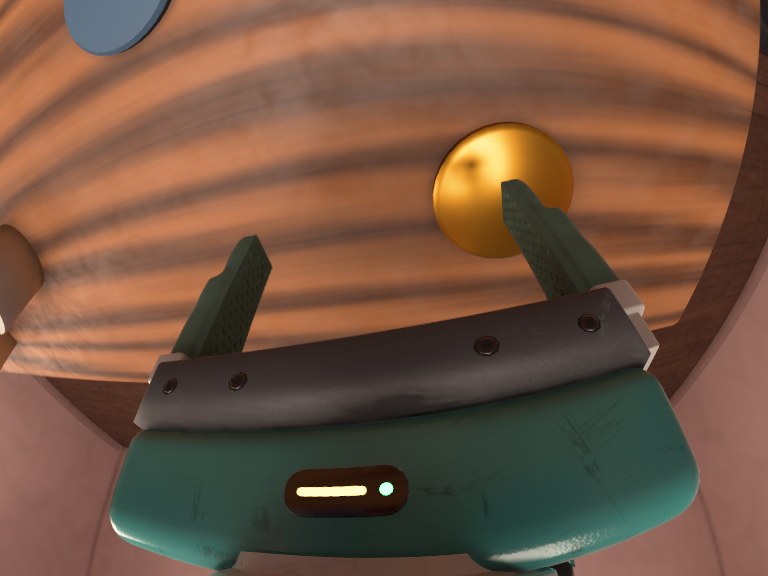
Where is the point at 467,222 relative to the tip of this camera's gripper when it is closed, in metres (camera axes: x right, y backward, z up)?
(0.058, -0.070, 0.015)

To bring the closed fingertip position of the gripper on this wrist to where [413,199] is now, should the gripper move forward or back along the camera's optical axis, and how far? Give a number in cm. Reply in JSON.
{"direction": "forward", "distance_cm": 6.8}

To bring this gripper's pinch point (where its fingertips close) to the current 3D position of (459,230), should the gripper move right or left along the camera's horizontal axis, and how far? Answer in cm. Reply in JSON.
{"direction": "right", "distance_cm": 5.3}

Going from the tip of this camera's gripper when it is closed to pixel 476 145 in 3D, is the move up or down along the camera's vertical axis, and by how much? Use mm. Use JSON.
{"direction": "up", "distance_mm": 56}

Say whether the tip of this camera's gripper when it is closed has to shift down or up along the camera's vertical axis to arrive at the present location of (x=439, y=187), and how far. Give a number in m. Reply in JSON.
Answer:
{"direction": "up", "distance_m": 0.034}

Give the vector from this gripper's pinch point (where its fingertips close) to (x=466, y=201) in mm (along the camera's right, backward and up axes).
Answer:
(55, -60, 27)

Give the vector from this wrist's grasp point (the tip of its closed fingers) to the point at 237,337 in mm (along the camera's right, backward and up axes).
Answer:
(-52, 30, -46)

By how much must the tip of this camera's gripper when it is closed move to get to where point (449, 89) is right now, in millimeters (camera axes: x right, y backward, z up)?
(40, -22, 85)

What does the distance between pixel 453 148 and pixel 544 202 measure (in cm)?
7.3

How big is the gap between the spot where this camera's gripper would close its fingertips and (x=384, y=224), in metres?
0.08

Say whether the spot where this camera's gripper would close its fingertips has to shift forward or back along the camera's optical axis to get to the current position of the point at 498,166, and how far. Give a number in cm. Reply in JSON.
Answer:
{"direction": "forward", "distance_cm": 4.4}

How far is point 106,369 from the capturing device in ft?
1.15

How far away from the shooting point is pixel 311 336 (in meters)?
0.30

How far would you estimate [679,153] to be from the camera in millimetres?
184

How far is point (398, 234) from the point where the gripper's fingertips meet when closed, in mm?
87

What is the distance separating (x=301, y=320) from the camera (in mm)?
288

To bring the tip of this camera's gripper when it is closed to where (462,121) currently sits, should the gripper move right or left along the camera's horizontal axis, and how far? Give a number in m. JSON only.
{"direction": "right", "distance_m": 0.049}

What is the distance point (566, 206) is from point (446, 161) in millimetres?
92

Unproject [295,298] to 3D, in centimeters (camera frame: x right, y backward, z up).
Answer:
(-7.1, -27.2, -0.8)

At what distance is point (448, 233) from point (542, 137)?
8.9 cm
